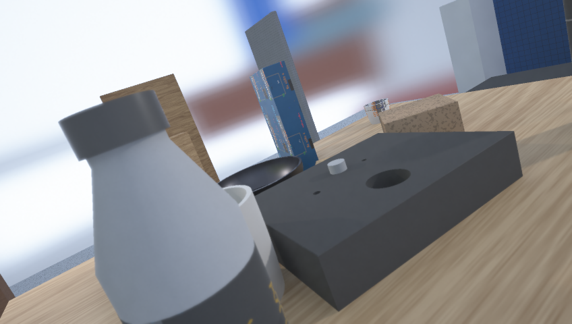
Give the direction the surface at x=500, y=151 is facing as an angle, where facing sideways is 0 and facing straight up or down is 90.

0 deg

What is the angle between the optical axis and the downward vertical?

77 deg

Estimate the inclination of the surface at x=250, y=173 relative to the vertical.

14 deg

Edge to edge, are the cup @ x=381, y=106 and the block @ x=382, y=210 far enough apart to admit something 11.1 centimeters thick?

yes

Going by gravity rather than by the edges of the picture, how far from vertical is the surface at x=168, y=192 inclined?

22 deg

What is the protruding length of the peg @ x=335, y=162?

0.9 centimeters

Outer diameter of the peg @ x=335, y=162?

1.8 centimeters

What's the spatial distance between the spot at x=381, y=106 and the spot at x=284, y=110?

25.5 centimeters

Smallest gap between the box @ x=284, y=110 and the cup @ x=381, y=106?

16.9 centimeters

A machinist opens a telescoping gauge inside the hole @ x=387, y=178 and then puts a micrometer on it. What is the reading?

3.7 centimeters

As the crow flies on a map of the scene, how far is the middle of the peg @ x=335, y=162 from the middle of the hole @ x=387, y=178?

7.0 centimeters

